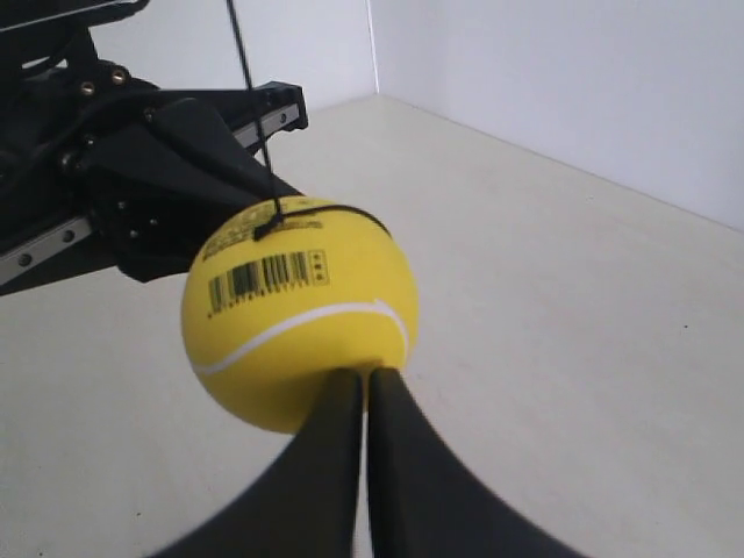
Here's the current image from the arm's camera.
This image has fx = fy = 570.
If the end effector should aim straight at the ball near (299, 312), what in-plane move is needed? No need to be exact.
Correction is 1 in to the left and 1 in up.
